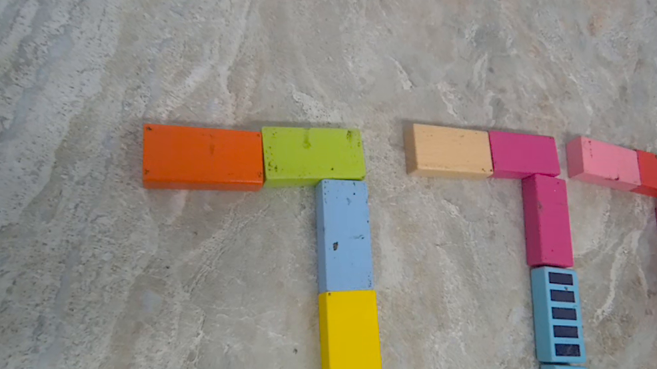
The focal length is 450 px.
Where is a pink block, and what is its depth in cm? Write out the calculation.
Pixel: (546, 212)
Edge pixels: (544, 175), (550, 266)
Size in pixels = sqrt((550 - 544)^2 + (266 - 175)^2) = 91 px
True size: about 6.0 cm
Distance from the camera = focal length * true size / size in pixels = 450 * 6.0 / 91 = 29.7 cm
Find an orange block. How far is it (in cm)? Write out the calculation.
Pixel: (190, 156)
Edge pixels: (143, 156), (262, 159)
Size in pixels = sqrt((262 - 143)^2 + (159 - 156)^2) = 119 px
True size: about 6.0 cm
Distance from the camera = focal length * true size / size in pixels = 450 * 6.0 / 119 = 22.7 cm
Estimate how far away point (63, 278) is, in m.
0.215
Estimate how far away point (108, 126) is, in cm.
23.9
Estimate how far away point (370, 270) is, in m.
0.255
